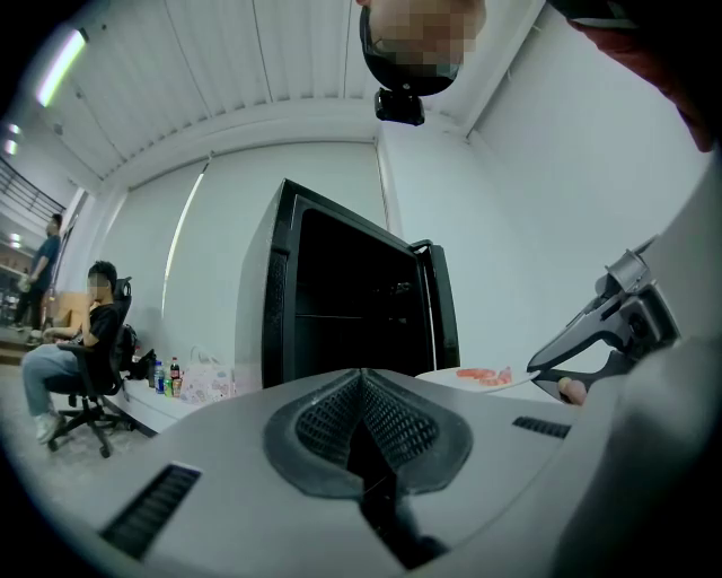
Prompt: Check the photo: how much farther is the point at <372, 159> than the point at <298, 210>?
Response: 46.6 inches

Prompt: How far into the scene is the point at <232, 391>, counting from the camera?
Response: 29.1 inches

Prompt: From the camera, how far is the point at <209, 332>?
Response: 35.7 inches

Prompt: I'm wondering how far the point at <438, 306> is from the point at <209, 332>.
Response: 53.0 inches

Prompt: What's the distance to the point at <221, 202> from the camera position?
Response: 44.0 inches

